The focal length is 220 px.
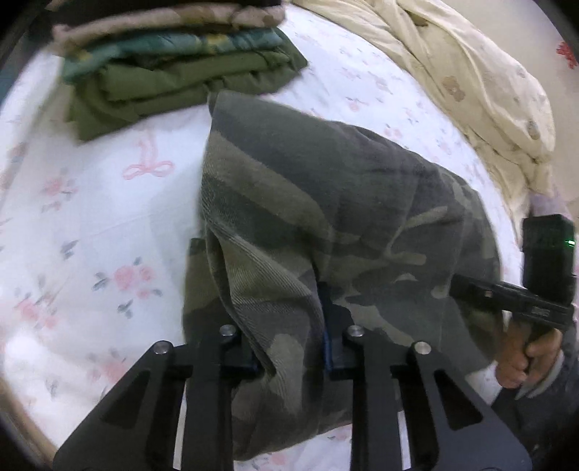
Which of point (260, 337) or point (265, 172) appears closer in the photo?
point (260, 337)

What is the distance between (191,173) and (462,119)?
639 mm

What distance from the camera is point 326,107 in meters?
0.256

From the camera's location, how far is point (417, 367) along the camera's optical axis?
0.057 metres

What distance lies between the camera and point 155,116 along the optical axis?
6.98 inches

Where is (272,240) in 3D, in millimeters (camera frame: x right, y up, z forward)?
(-8, -3, 105)

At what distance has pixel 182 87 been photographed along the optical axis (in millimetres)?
175

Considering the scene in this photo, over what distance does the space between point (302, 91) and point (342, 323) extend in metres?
0.280

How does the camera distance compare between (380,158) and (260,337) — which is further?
(380,158)

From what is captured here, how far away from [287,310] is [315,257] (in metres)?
0.038

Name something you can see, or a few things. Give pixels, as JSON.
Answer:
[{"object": "bed", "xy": [91, 217]}, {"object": "folded pants", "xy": [326, 217]}]

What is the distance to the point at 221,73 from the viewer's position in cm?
19.1

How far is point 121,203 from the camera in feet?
0.469

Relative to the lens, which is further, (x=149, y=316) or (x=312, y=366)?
(x=149, y=316)

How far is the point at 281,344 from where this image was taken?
7.8cm

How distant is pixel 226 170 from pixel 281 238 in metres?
0.041

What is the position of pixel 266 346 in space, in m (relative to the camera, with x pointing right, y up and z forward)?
(-0.009, -0.042, 0.076)

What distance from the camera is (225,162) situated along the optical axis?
9.8cm
